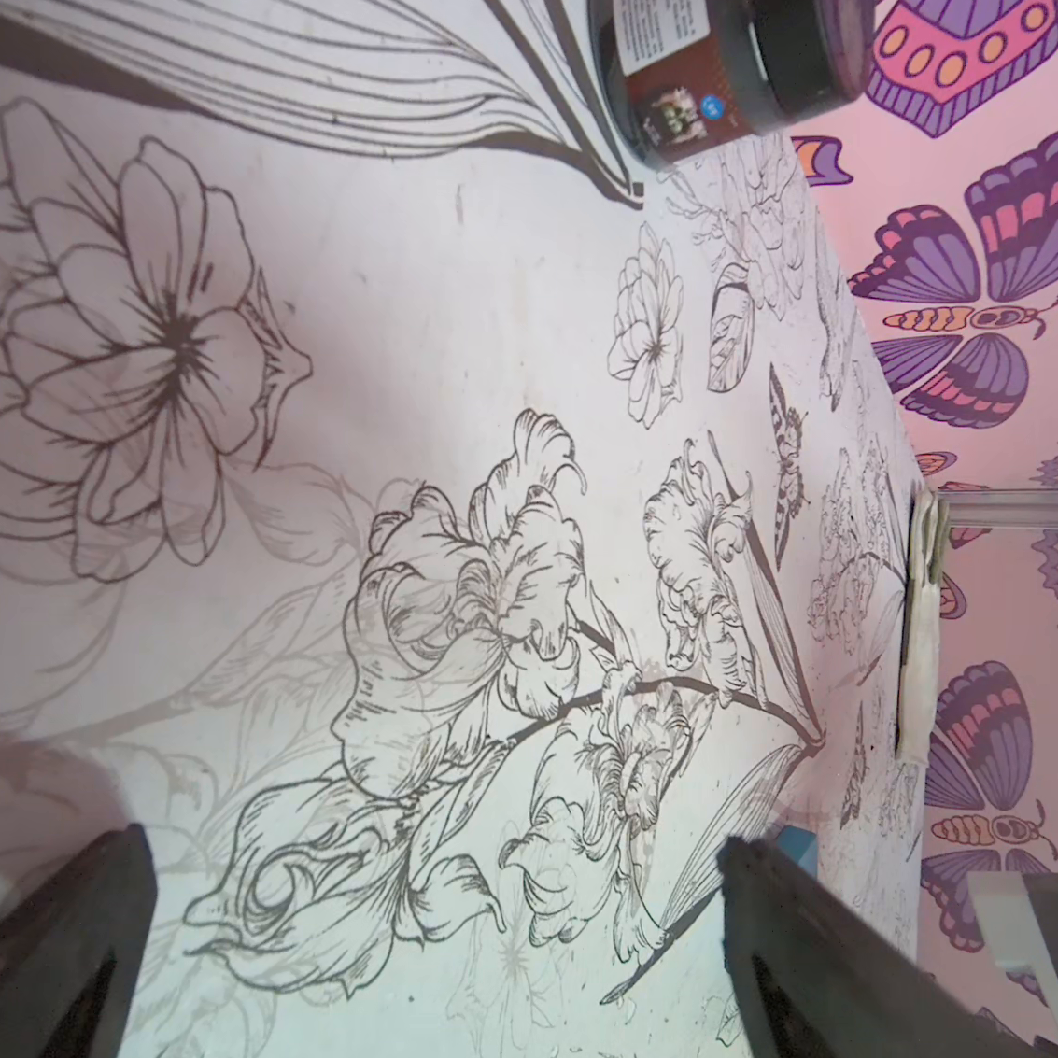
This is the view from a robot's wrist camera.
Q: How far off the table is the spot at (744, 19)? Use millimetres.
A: 41
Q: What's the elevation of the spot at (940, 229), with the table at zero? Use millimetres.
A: 46
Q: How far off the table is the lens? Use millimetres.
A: 100
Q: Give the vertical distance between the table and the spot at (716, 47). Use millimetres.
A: 34
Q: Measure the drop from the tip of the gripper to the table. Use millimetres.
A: 35
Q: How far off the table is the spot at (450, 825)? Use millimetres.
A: 0
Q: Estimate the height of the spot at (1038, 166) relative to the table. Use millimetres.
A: 93
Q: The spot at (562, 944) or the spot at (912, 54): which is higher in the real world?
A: spot at (912, 54)
